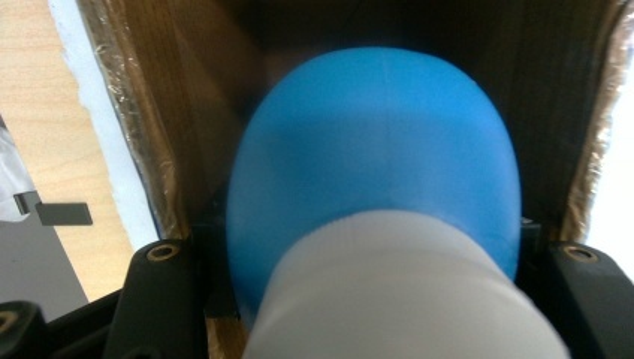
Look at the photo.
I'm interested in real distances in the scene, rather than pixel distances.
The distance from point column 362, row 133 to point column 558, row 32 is 4.7 centimetres.
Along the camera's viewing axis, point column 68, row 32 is 21.2 centimetres out.
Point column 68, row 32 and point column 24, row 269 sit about 125.2 centimetres from each other.
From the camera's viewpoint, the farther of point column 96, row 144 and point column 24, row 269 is point column 24, row 269.
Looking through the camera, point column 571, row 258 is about 7.8 centimetres away.
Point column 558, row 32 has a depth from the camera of 7.0 centimetres.
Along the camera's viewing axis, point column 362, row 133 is 7.3 centimetres out.
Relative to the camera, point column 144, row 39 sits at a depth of 6.3 centimetres.
